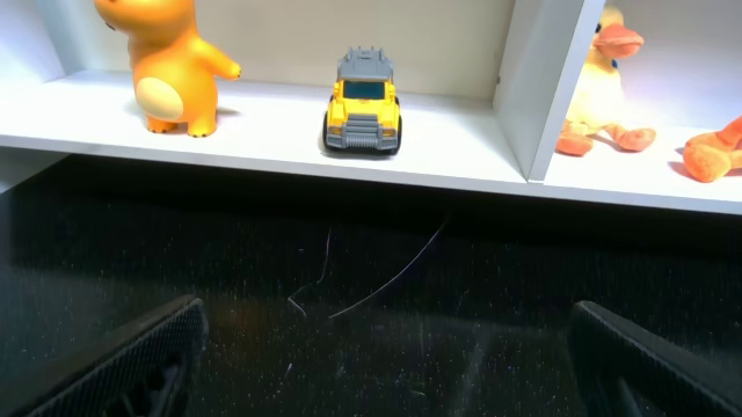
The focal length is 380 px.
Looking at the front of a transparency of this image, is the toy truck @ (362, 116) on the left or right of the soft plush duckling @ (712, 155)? left
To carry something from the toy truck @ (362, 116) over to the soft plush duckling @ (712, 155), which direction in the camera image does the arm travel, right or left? right
